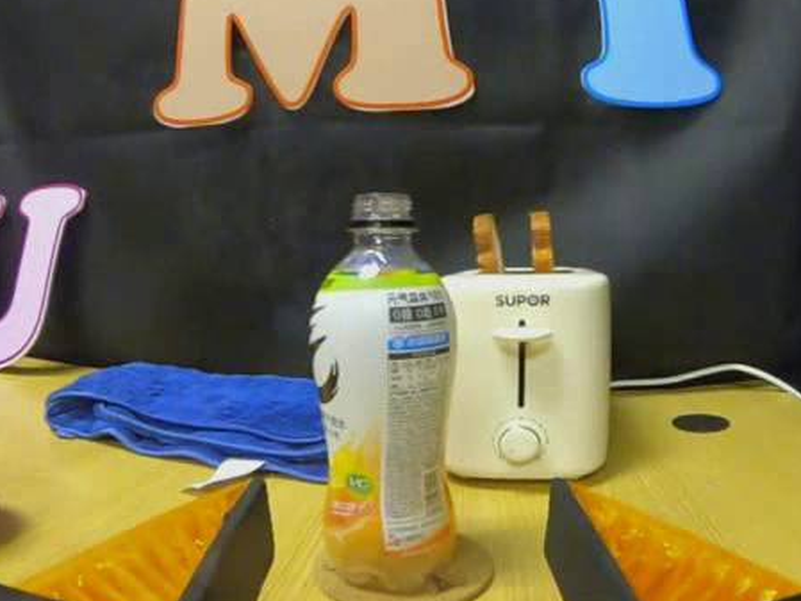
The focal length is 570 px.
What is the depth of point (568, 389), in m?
0.387
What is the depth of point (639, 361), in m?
0.650
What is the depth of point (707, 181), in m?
0.610
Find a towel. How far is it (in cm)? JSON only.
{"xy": [195, 414], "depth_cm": 48.0}
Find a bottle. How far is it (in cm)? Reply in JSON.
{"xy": [386, 307], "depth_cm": 22.8}
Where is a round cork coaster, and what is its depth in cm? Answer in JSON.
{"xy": [464, 575], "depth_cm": 26.0}
